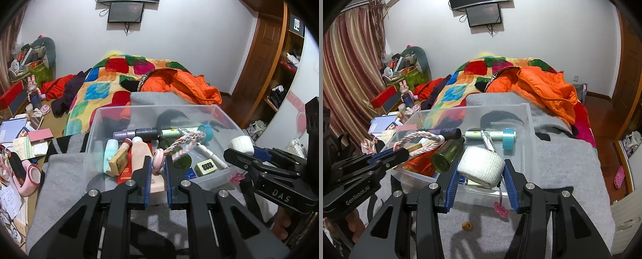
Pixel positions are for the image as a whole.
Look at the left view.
Question: Distance of the point at (141, 227) from the lens in inches? No need to be exact. Reply in plain English.
Answer: The scene depth at the point at (141, 227) is 5 inches.

Question: Estimate the distance between the camera and the point at (118, 124). I need it in inches. No need to be exact. Reply in plain English.
Answer: The distance from the camera to the point at (118, 124) comes out to 9 inches.

Question: how far the point at (182, 56) from the point at (116, 69)
I need it in inches. No need to be exact. Reply in plain English.
Answer: Straight-line distance, the point at (182, 56) to the point at (116, 69): 50 inches.

